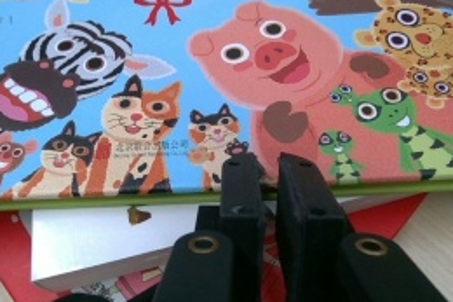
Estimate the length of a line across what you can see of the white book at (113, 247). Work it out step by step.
Real span ≈ 1.8 cm
Edges: (112, 208), (115, 276)
Apparent span = √((115 - 112)² + (276 - 208)²) = 68 px
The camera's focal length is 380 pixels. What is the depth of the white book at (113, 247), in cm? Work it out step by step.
Depth = focal length · real span / apparent span = 380 · 1.8 / 68 = 10.1 cm
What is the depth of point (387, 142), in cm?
9.9
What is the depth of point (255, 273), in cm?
7.1
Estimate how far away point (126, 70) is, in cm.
11.6
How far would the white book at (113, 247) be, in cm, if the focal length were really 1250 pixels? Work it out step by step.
Depth = focal length · real span / apparent span = 1250 · 1.8 / 68 = 33.1 cm
